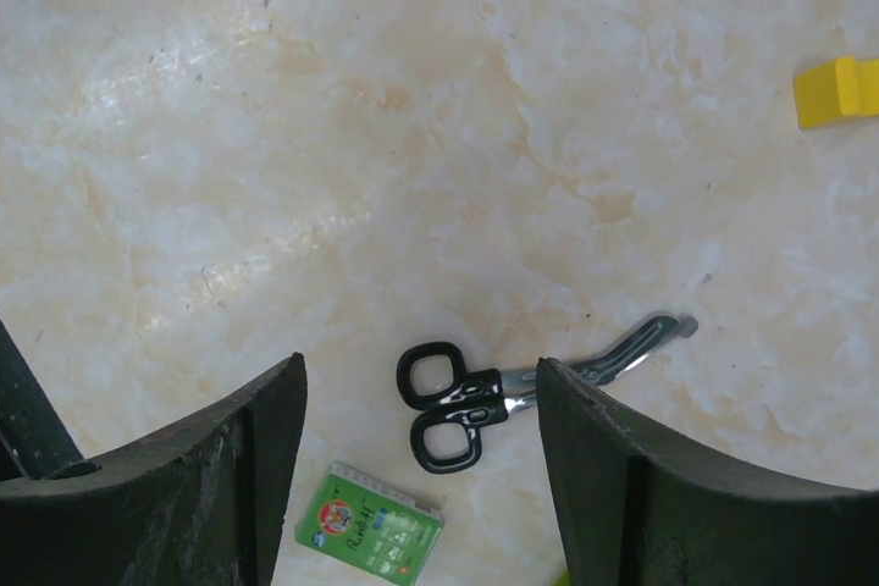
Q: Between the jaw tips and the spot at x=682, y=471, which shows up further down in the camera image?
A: The spot at x=682, y=471.
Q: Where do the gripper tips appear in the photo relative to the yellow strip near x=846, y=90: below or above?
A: Below.
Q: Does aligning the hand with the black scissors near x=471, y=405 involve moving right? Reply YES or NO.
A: YES.
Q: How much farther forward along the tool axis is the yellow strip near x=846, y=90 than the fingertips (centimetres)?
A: 13.2 cm.
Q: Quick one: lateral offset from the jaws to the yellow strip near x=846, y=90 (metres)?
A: Right: 0.182 m.
